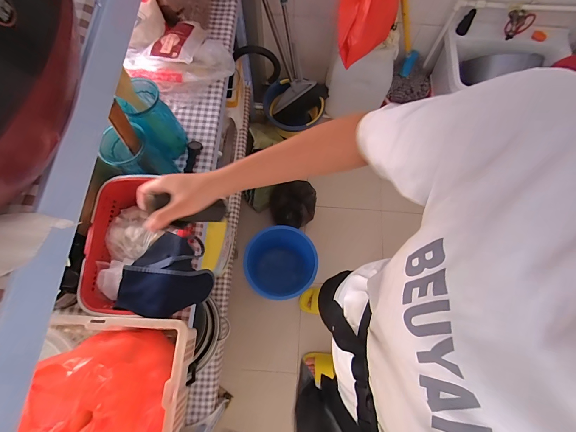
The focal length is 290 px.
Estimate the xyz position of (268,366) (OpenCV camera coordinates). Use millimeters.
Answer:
(-86, 682, 1334)

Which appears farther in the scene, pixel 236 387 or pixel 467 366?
pixel 236 387

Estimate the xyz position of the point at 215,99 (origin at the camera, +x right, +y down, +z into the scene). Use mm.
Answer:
(-214, -342, 867)

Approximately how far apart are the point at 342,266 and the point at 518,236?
1.33 m

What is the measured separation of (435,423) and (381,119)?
1.071ft

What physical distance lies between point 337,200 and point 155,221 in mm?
1241

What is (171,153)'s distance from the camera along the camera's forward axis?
2.573 ft

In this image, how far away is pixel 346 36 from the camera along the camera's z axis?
1.09 meters

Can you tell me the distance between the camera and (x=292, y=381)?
1306mm

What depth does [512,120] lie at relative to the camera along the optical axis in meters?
0.23

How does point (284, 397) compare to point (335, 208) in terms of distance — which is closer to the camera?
point (284, 397)

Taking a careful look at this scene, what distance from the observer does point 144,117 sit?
2.124ft

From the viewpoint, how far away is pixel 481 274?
22.1 cm

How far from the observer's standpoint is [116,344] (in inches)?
19.13

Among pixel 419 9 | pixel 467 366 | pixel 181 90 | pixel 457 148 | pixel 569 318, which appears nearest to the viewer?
pixel 569 318

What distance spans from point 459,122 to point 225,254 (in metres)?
0.89

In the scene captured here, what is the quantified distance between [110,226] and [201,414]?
0.75m

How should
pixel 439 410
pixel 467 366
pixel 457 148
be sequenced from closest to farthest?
pixel 467 366
pixel 439 410
pixel 457 148

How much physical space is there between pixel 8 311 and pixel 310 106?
1.50m

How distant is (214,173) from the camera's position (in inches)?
15.80

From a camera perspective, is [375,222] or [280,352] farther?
[375,222]

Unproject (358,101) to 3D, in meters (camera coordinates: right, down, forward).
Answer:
(0.366, -0.593, 1.526)

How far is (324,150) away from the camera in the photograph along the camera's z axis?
1.436 feet
